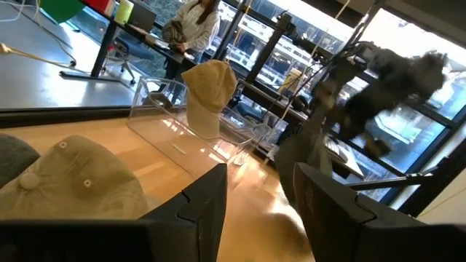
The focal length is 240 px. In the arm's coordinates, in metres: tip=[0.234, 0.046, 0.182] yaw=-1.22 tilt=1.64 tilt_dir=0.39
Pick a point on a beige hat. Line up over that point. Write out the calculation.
Beige hat: pixel (78, 185)
Going straight down, the gripper lands: below the picture
Gap right in the picture ≈ -0.117 m
Gap up in the picture ≈ 0.134 m
Picture right, in the arm's axes = (cos(yaw), sin(yaw)) = (cos(-1.22), sin(-1.22)) = (0.344, -0.939)
Picture up, in the arm's axes = (-sin(yaw), cos(yaw)) = (0.939, 0.344)
Move = gap right × picture right + gap up × picture up = -0.117 × (0.344, -0.939) + 0.134 × (0.939, 0.344) = (0.086, 0.156) m
New position = tip + move = (0.234, 0.046) + (0.086, 0.156) = (0.320, 0.202) m
Distance to move = √(0.086² + 0.156²) = 0.178 m
Lined up to begin with (within 0.02 m)? 0.178 ≥ 0.02, so no
